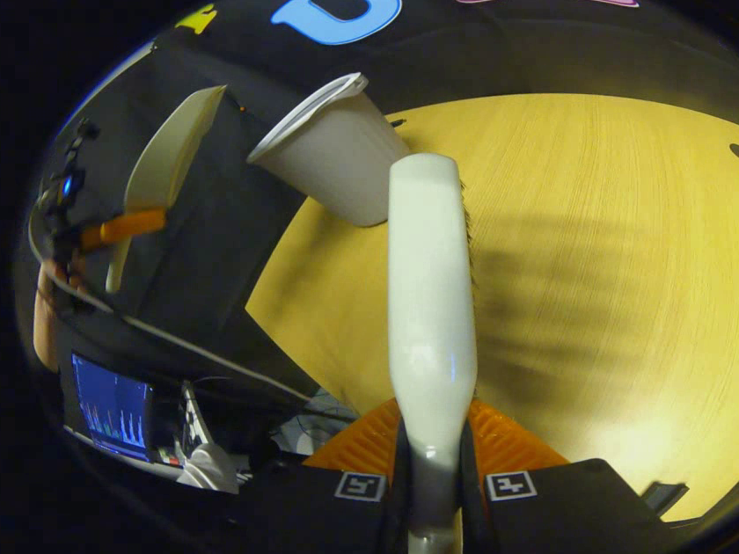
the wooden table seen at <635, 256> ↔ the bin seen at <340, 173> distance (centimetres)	37.0
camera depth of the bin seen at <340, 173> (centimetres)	34.9
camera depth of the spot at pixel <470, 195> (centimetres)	35.8
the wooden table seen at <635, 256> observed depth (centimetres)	19.1
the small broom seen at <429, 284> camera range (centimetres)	9.8
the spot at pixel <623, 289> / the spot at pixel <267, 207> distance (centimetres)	99.0
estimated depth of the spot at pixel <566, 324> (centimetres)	22.0
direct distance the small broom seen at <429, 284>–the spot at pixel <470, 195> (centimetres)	31.4
